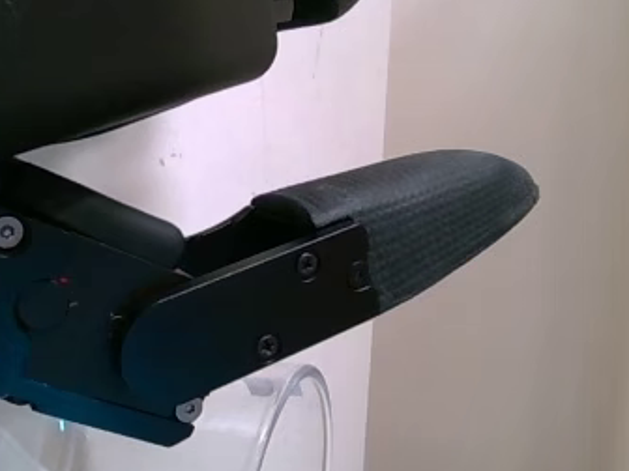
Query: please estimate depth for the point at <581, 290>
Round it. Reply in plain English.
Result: Depth: 38 cm.
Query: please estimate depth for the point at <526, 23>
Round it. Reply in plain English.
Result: Depth: 37 cm.
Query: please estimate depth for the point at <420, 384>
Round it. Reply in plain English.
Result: Depth: 42 cm.
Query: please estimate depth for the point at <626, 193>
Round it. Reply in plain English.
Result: Depth: 36 cm.
